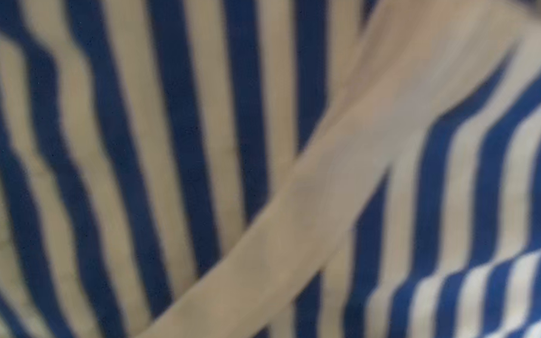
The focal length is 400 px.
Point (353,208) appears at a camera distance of 8.1 centimetres.
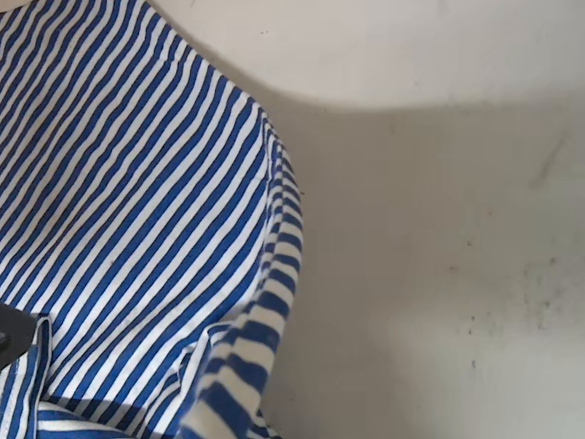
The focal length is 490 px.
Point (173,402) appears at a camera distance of 21.5 centimetres.
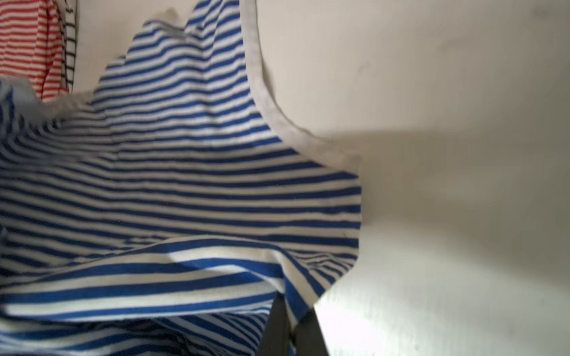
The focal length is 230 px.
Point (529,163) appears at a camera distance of 10.1 centimetres.
